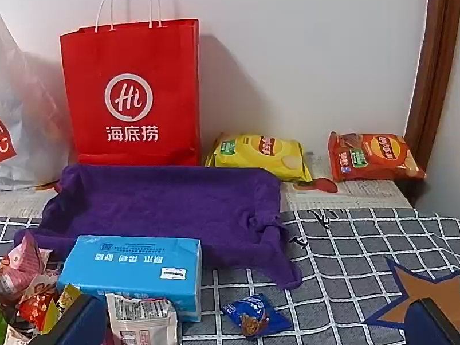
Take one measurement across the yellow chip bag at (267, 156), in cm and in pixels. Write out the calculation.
True size: about 16.7 cm
Opposite edges: (213, 149), (304, 162)
Size in the image = sqrt((304 - 213)^2 + (162 - 149)^2) = 92 px
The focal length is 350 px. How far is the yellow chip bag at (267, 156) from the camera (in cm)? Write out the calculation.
Depth = focal length * true size / size in the image = 350 * 16.7 / 92 = 63.5 cm
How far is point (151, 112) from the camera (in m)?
0.56
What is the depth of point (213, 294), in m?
0.41
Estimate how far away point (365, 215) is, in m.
0.55
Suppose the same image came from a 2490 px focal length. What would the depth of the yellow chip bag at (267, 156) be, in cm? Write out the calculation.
Depth = focal length * true size / size in the image = 2490 * 16.7 / 92 = 452.0 cm
